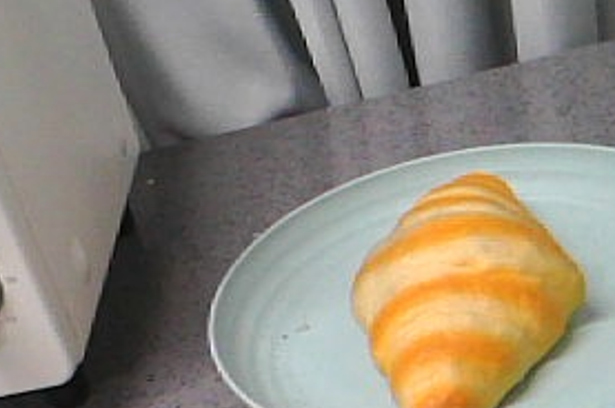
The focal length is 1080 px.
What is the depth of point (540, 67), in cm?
60.5
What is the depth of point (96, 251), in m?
0.468
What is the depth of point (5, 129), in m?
0.398
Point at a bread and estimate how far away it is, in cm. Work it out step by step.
Position in the image: (462, 300)
Opposite edges: (385, 375), (539, 222)
Size in pixels = √((539 − 385)² + (375 − 222)²) = 217 px
Physical size ≈ 7.8 cm
Depth = focal length × physical size / size in pixels = 1080 × 7.8 / 217 = 38.8 cm
